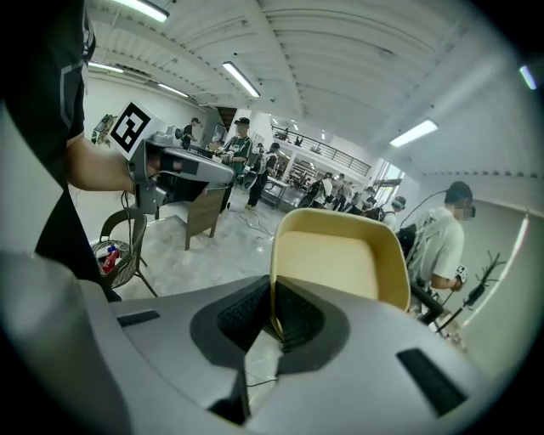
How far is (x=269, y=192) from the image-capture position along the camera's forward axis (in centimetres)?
372.3

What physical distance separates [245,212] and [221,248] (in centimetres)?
125.7

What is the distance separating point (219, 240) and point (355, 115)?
3352 mm

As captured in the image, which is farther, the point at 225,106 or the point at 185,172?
the point at 225,106

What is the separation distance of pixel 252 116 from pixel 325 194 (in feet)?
10.48

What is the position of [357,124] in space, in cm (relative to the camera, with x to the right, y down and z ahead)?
(183.7, -202.5, 218.8)

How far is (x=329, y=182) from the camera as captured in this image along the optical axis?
2669 millimetres

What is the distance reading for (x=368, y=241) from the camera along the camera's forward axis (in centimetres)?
13.7

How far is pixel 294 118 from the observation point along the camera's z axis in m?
3.00

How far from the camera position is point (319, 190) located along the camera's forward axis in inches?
102.77

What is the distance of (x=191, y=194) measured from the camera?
0.739 feet

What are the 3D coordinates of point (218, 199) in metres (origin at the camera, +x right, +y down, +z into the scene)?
(-0.627, -0.188, 1.377)

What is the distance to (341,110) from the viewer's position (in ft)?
6.64

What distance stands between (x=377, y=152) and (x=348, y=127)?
0.95 metres

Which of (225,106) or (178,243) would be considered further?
(225,106)

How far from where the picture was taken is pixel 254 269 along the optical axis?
4.764 ft

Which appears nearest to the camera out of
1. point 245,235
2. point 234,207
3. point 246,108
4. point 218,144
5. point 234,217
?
point 245,235

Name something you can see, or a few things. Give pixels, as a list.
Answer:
- container [341,262]
